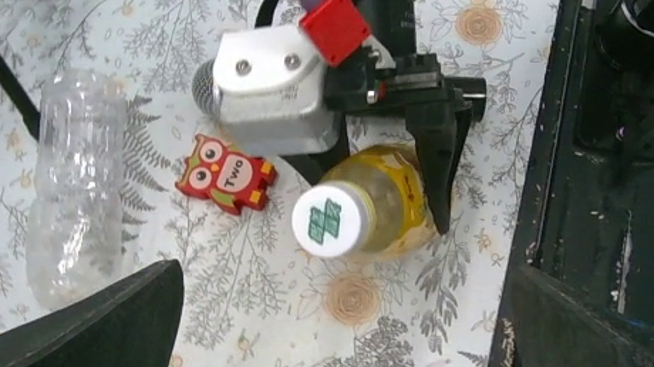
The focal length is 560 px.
Moving the white cap near column 331, row 215 so it sits at the bottle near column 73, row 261: farther from the camera, or closer to the camera?
farther
Which direction, right or left, gets the white cap near column 331, row 215 over to the bottle?
left
